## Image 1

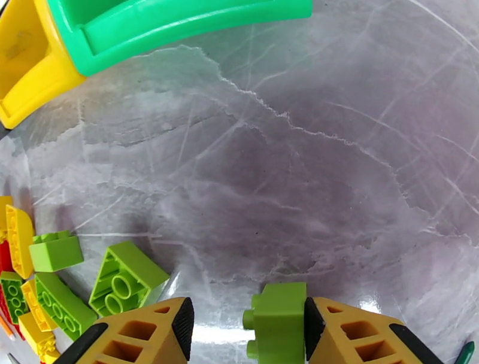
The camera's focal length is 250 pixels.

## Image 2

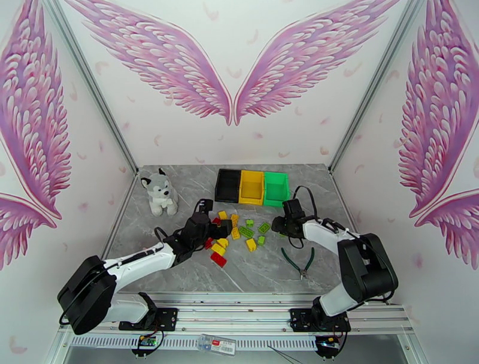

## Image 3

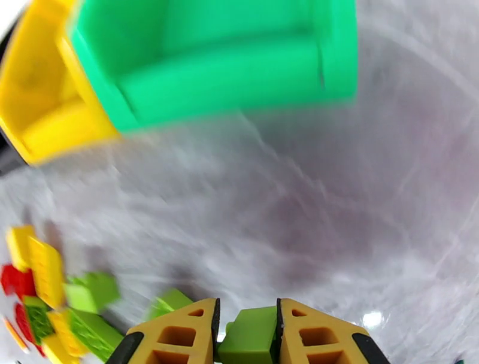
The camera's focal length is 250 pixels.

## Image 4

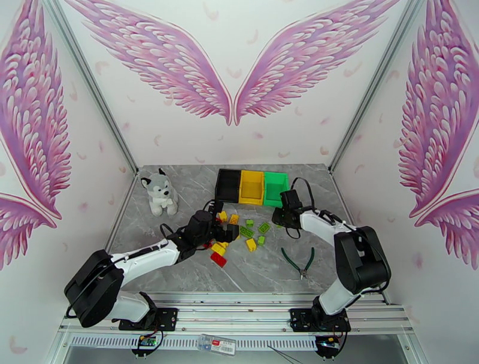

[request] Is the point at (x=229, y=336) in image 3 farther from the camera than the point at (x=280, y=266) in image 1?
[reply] No.
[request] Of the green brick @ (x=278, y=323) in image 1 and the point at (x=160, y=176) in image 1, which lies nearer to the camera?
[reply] The green brick @ (x=278, y=323) in image 1.
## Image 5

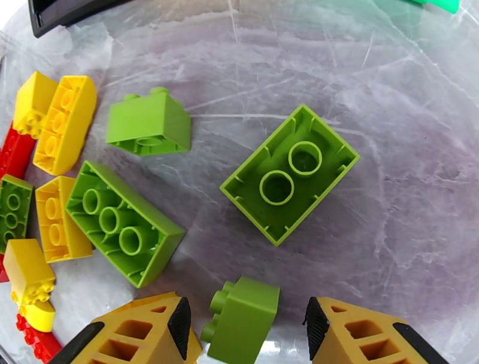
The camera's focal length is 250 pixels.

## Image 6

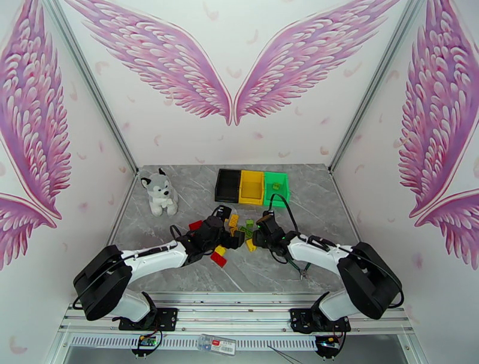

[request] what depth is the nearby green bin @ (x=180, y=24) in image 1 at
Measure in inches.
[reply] 3.5 inches.
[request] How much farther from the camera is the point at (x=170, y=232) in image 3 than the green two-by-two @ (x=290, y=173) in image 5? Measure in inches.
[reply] 1.9 inches.
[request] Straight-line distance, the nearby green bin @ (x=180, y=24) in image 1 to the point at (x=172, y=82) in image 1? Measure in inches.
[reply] 1.6 inches.
